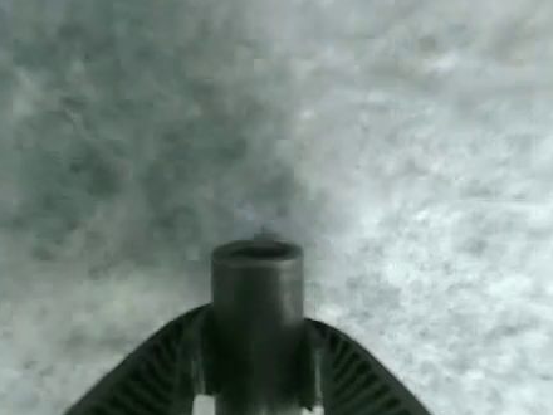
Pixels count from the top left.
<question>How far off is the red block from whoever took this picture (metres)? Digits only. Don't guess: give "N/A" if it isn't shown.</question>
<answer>N/A</answer>
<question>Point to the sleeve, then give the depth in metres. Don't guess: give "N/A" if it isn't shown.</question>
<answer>(257, 289), 0.111 metres</answer>
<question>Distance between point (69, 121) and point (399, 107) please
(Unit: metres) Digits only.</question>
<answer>0.075</answer>
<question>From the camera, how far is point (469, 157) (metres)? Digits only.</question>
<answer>0.134</answer>
